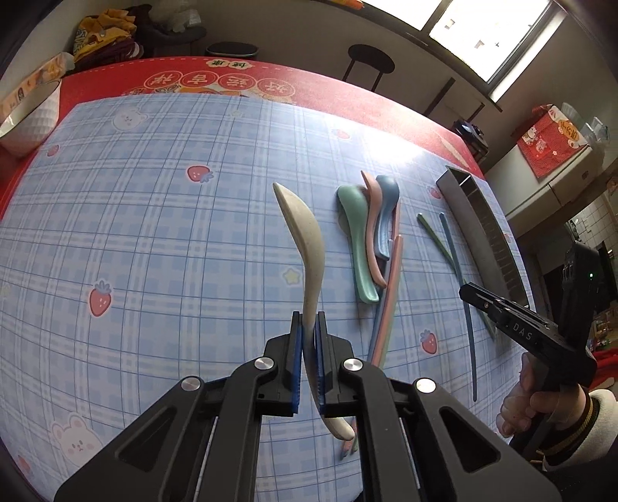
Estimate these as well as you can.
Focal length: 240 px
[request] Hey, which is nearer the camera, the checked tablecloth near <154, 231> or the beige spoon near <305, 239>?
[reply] beige spoon
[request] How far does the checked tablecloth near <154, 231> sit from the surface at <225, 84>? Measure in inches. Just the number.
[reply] 12
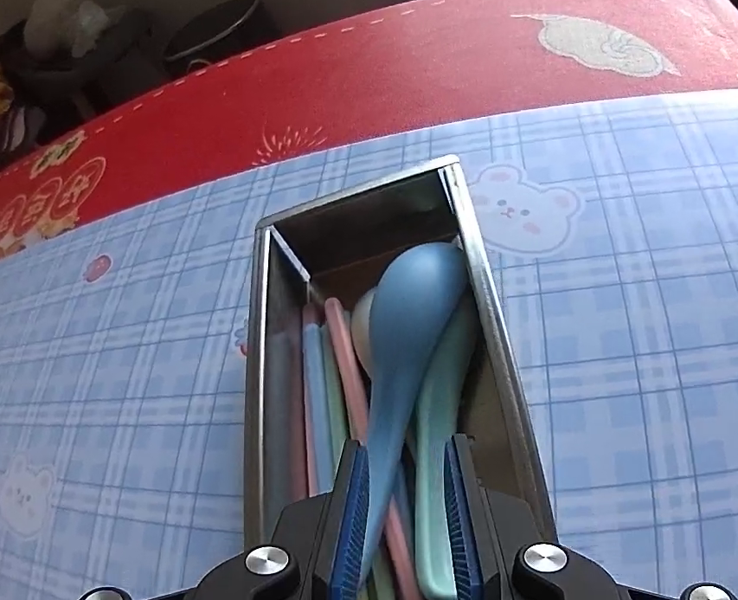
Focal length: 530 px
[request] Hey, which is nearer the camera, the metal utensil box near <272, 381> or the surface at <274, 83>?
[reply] metal utensil box near <272, 381>
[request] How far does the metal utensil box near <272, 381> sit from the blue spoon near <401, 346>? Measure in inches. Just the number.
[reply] 2
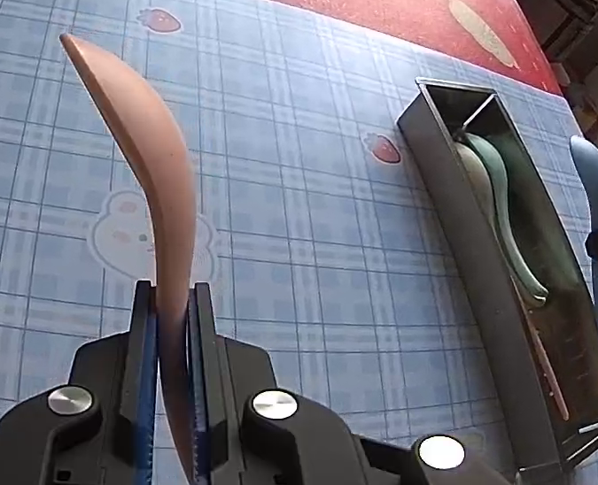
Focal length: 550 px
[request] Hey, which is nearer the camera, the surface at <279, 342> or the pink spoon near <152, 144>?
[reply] pink spoon near <152, 144>
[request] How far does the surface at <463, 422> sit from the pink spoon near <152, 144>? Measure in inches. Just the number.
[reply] 11
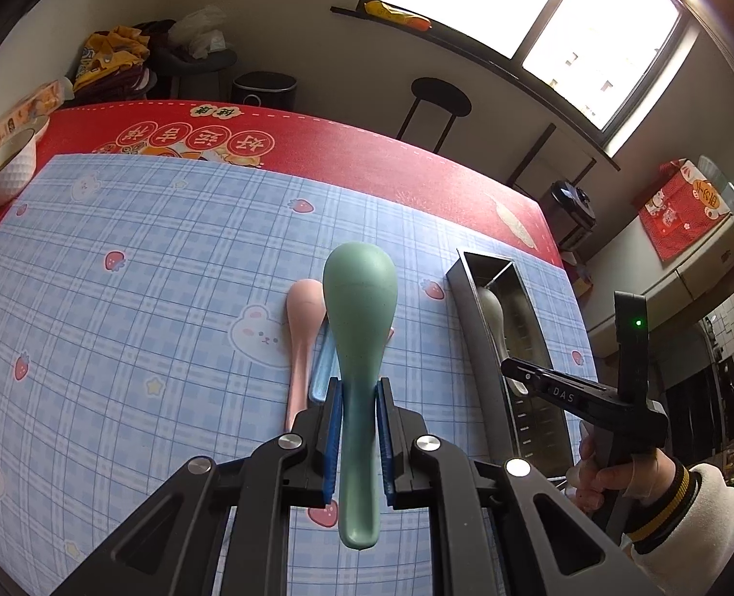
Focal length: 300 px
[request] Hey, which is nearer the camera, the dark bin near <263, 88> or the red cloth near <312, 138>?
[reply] red cloth
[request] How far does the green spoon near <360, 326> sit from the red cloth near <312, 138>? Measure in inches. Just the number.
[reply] 16
